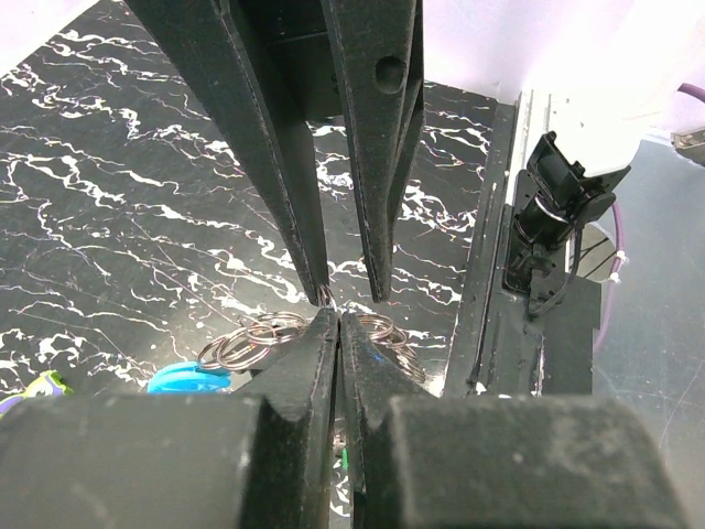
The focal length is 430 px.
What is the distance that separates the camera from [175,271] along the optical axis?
47.8 cm

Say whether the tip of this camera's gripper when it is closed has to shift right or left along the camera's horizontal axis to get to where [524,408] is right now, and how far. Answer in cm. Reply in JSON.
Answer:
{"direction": "right", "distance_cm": 1.6}

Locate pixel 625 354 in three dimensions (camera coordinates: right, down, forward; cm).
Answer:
(31.1, 9.5, 47.2)

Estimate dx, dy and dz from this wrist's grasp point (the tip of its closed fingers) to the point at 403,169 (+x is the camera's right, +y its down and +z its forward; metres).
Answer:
(0.025, -0.056, 0.018)

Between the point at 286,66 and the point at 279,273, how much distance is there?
0.36 metres

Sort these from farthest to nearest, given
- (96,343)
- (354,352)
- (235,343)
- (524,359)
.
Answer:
(524,359) > (96,343) > (235,343) > (354,352)

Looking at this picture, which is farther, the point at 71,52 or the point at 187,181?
the point at 71,52

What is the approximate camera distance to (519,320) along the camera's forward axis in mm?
485

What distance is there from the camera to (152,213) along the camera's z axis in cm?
51.6

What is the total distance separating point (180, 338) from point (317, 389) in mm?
395

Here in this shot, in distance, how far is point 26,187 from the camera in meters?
0.52

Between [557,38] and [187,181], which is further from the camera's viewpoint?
[557,38]

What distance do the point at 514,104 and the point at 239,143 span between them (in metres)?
0.71

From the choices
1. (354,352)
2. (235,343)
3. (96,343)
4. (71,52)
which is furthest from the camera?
(71,52)

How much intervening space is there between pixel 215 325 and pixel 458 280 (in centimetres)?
27.7

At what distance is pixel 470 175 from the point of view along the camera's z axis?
1.944 feet

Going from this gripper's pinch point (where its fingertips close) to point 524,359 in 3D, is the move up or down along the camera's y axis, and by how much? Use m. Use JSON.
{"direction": "down", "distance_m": 0.080}

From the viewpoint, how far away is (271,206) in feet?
0.46

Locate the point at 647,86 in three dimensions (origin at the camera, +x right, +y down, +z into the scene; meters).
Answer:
(0.235, -0.141, 0.331)

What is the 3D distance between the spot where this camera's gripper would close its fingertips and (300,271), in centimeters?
2.2

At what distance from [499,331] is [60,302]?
47.2cm

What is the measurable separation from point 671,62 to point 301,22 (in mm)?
326

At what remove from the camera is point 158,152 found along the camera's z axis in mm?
567

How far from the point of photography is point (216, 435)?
1.43 inches

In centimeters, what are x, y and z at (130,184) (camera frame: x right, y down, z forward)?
(-26.7, -10.4, 53.5)

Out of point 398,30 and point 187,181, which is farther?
point 187,181

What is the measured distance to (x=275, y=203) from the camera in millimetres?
138
